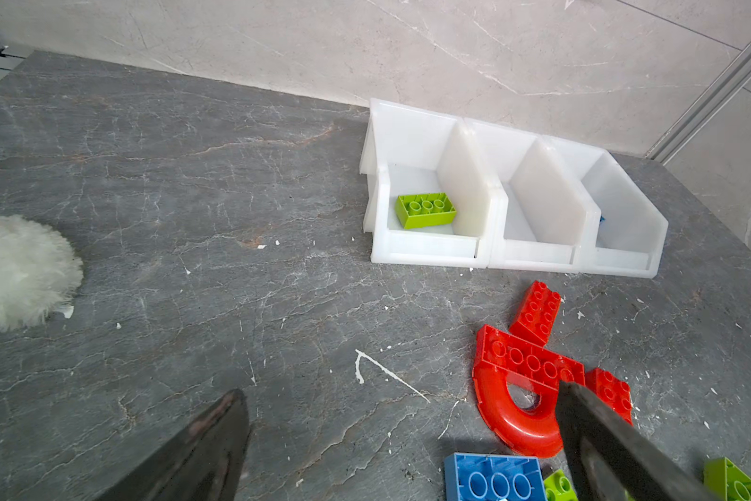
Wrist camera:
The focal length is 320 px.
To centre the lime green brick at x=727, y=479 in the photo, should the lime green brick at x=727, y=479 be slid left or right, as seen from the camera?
left
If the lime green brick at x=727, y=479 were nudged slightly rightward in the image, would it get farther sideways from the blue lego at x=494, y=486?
yes
